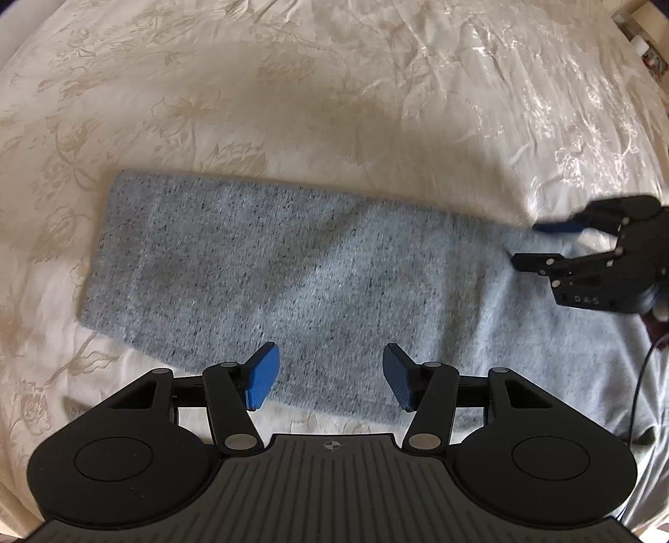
### Find the distance between the cream embroidered bedspread at pixel (335, 84) and the camera. Report lengths in millimetres. Answer in a sentence.
The picture puts the cream embroidered bedspread at pixel (335, 84) at a depth of 232 mm.

### How far into the scene is pixel (460, 299), counting from the camera? Report lengths in millimetres. Answer in a sentence.
Measured from the camera, pixel (460, 299) is 209 mm away.

### Is pixel (424, 480) nearer the camera than pixel (440, 219), or is it the reverse? Answer in a sentence.
Of pixel (424, 480) and pixel (440, 219), nearest the camera position is pixel (424, 480).

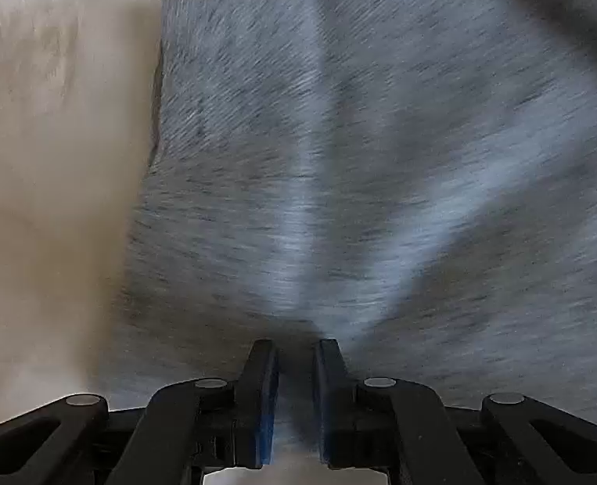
### Find the distance between pixel (428, 349) and the camera. Report lengths in millimetres. Answer in a sentence.
The picture puts pixel (428, 349) at a depth of 161 mm.

### How far into the scene is pixel (230, 335), counting from the camera? Report lengths in millimetres. Answer in a sentence.
Measured from the camera, pixel (230, 335) is 168 mm away.

### Is pixel (543, 363) nearer the camera than pixel (27, 276), or is it the reverse? Answer in a sentence.
Of pixel (543, 363) and pixel (27, 276), nearest the camera position is pixel (543, 363).

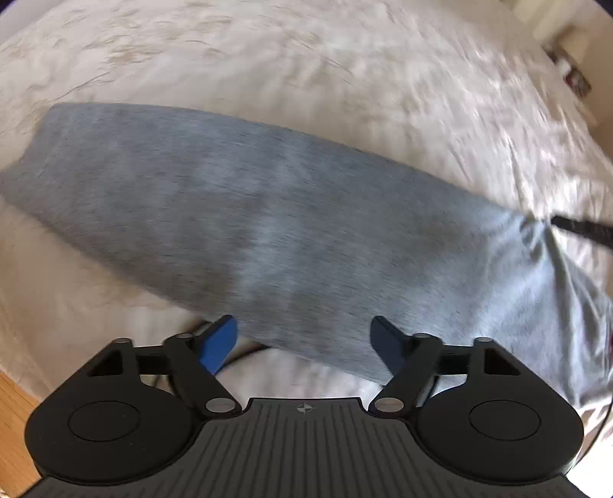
### Find the distance between the white bed at pixel (307, 58) and the camera. Report lengths in millimetres. Answer in a sentence.
The picture puts the white bed at pixel (307, 58) at a depth of 288 mm.

### How far into the scene is pixel (140, 454), counting from the camera? Report lengths in millimetres. Answer in a sentence.
Measured from the camera, pixel (140, 454) is 41 mm away.

### Is pixel (410, 161) nearer the camera than pixel (157, 233), or is it the reverse? Answer in a sentence.
Of pixel (410, 161) and pixel (157, 233), nearest the camera position is pixel (157, 233).

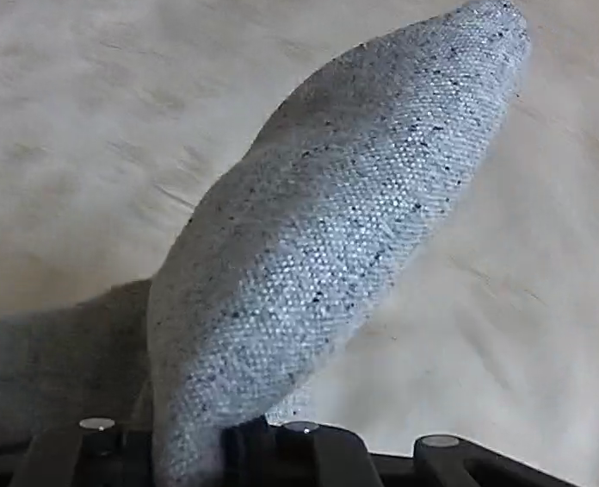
### Find the distance between pixel (238, 58) and the camera. Report lengths in millimetres. Answer in a sentence.
The picture puts pixel (238, 58) at a depth of 581 mm.

### How far into the scene is pixel (346, 483), counting from the camera? Report lengths in millimetres. Answer in a sentence.
Measured from the camera, pixel (346, 483) is 82 mm away.

### Is pixel (553, 311) nearer the camera than pixel (213, 64), or is it the reverse? Answer in a sentence.
Of pixel (553, 311) and pixel (213, 64), nearest the camera position is pixel (553, 311).

